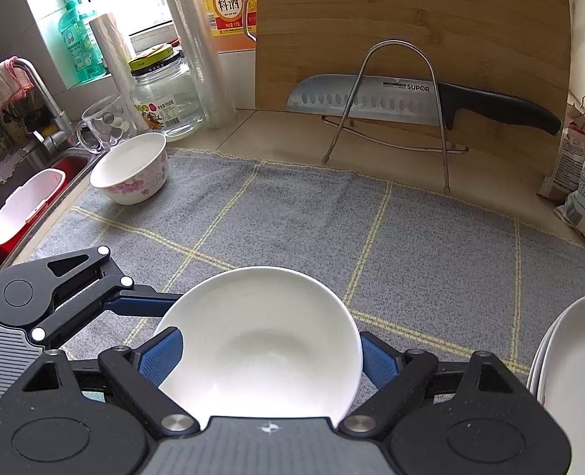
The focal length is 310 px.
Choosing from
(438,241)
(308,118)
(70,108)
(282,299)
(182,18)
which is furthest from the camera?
(70,108)

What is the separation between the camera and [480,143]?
26.0cm

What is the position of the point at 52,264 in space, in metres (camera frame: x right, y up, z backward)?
(-0.135, -0.013, -0.136)

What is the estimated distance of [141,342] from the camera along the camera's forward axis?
0.233 m

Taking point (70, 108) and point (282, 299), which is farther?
point (70, 108)

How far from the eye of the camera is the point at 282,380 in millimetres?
144

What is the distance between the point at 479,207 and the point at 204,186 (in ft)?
1.001

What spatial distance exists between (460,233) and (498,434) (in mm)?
254

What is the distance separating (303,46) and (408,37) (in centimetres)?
11.5

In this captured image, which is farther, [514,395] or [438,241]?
[438,241]

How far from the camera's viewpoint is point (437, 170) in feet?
1.058

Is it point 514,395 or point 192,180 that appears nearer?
point 514,395

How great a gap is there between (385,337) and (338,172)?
192 mm

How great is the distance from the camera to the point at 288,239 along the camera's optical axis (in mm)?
283

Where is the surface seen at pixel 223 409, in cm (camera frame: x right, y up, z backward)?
(-3.3, -8.5, -13.4)

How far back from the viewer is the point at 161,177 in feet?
1.136

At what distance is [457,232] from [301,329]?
199 mm

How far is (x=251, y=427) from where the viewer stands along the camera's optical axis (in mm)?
54

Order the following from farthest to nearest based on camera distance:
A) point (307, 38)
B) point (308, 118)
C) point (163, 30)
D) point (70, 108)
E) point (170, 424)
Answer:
point (70, 108) > point (163, 30) > point (308, 118) > point (307, 38) > point (170, 424)

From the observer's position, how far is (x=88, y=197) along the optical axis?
389mm

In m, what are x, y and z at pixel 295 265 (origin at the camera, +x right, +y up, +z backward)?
(0.003, -0.024, -0.264)

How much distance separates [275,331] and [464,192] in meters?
0.262

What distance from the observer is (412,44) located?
0.247m
